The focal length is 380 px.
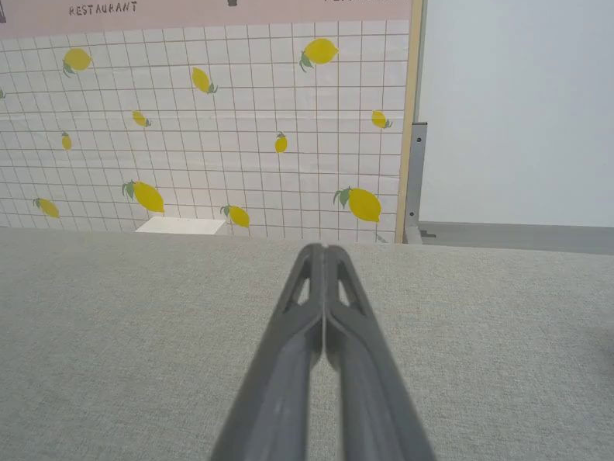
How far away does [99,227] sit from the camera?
1.133 meters

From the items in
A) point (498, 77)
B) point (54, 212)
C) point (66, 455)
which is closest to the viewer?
point (66, 455)

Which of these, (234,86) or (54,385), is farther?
(234,86)

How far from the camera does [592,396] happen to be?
246mm

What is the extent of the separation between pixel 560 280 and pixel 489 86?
0.695 m

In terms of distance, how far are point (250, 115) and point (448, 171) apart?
54.1 cm

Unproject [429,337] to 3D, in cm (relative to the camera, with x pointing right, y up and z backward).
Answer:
(9.6, -8.4, -30.0)

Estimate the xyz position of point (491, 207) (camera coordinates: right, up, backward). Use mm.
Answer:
(511, 63, -1049)

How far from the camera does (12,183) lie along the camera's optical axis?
111.4 centimetres

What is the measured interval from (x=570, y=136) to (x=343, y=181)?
575mm

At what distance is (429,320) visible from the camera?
0.319 m

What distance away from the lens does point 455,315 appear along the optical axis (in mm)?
324

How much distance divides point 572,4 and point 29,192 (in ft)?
4.882

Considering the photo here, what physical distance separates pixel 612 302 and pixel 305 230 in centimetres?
72.5

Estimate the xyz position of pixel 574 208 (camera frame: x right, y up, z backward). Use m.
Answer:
(0.718, 0.059, -1.008)

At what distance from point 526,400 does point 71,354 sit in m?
0.329

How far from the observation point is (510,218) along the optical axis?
1.055 meters

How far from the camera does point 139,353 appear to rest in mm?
297

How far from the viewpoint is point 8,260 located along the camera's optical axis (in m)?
0.442

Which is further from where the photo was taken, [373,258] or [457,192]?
[457,192]

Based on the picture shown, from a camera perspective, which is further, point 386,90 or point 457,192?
point 457,192

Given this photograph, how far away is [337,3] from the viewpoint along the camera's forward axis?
76.3 centimetres

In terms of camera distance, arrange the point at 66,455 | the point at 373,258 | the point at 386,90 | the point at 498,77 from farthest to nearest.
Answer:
the point at 498,77, the point at 386,90, the point at 373,258, the point at 66,455
